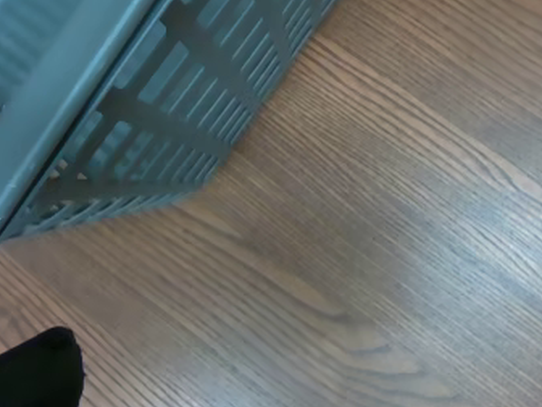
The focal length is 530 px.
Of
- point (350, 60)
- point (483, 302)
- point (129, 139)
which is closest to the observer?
point (129, 139)

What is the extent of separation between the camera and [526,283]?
365mm

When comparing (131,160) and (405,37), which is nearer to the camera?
(131,160)

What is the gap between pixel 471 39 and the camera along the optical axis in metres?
0.380

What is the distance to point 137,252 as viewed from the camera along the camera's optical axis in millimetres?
428

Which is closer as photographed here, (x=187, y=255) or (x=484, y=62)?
(x=484, y=62)

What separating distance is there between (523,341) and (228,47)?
0.293 metres

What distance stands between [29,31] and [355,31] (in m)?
0.255

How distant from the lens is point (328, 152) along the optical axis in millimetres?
400

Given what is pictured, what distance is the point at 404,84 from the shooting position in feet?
1.279

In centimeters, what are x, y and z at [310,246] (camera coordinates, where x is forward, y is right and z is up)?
(39.9, 3.1, -3.2)

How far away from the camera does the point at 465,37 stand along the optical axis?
38.1 cm

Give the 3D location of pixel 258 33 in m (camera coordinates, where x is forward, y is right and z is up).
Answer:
(0.262, -0.006, 0.085)

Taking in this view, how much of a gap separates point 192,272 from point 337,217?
119 mm

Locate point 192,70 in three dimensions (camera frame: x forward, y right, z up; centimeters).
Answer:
(22.3, -3.2, 5.6)

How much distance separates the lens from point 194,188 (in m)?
0.380

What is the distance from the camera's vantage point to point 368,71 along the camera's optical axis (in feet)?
1.299

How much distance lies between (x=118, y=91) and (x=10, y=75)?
0.302 metres

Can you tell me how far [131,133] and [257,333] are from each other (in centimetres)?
23.4

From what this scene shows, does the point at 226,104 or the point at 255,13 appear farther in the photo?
the point at 226,104

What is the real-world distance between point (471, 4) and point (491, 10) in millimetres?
16

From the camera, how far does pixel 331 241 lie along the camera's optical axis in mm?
396

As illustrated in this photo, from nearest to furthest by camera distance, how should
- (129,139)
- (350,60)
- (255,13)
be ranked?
(129,139), (255,13), (350,60)
